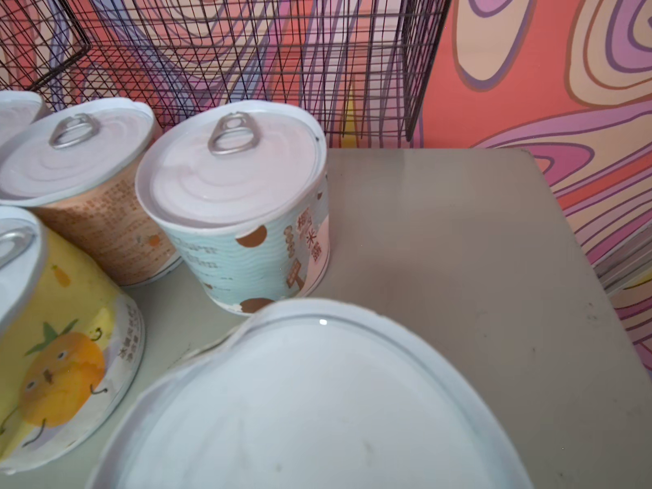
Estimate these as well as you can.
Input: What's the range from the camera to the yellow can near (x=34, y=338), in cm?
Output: 7.7 cm.
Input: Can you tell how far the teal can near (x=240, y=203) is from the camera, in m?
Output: 0.092 m.
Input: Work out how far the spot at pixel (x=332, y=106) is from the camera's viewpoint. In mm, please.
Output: 378 mm.
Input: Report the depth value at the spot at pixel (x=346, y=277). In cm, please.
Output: 14.5 cm.
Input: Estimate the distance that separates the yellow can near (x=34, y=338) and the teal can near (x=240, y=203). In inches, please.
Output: 3.0 in.
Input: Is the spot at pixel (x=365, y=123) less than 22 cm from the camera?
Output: No.
